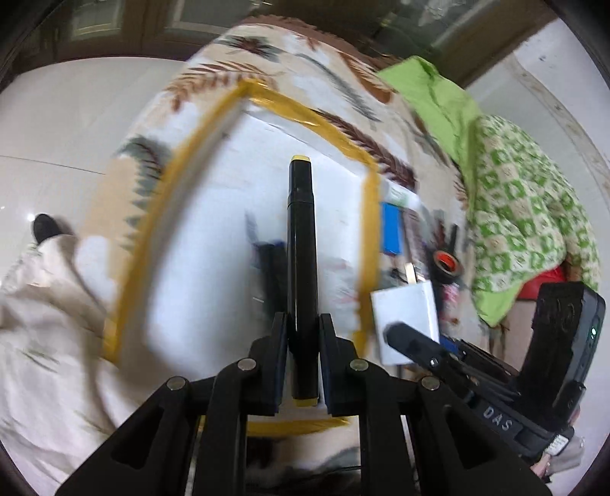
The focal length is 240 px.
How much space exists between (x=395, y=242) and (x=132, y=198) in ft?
0.945

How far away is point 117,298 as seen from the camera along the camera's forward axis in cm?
10.3

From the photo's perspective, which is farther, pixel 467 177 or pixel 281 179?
pixel 467 177

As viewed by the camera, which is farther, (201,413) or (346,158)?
(346,158)

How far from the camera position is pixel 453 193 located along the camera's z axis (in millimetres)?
414

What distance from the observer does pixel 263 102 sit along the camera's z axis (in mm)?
212

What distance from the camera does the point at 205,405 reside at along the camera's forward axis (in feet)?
0.213

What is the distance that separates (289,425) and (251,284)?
116 mm

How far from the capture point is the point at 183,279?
16.0 centimetres

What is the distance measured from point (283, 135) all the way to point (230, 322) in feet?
0.690

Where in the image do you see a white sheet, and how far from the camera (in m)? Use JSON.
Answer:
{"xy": [214, 237], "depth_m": 0.182}

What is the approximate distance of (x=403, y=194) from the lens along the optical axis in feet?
0.941

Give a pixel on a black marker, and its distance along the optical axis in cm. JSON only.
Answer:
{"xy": [301, 252], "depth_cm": 12.6}

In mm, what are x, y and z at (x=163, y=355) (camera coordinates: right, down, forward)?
(-100, 70, 136)

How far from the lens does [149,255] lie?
0.451 feet

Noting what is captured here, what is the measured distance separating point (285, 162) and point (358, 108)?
0.230 metres

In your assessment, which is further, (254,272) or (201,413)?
(254,272)

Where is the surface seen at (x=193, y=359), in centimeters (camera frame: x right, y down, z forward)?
(-8.0, 7.5, 14.7)

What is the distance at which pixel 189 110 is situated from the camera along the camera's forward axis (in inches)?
8.19
